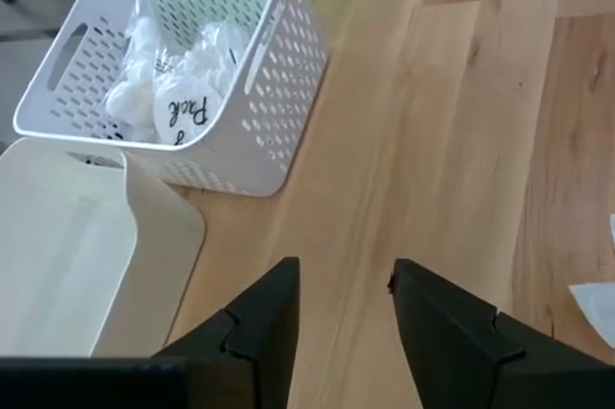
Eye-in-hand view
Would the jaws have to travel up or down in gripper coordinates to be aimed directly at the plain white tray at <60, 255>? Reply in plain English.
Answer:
In the gripper's frame, pointing straight at the plain white tray at <60, 255> requires the gripper to move down.
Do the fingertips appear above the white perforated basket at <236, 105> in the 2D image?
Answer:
No.
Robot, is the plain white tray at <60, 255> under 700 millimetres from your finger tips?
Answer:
Yes
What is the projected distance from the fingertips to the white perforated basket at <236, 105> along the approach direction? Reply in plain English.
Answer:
The forward distance from the fingertips along the gripper's pointing direction to the white perforated basket at <236, 105> is 111 millimetres.
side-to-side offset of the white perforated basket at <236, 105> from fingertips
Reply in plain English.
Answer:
The lateral move that lines the hand up with the white perforated basket at <236, 105> is 47 millimetres left.
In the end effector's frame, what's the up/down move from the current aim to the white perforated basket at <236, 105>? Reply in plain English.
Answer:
To line the gripper up with the white perforated basket at <236, 105> in its own frame, it must move 38 millimetres up.
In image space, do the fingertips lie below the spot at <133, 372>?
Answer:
No.
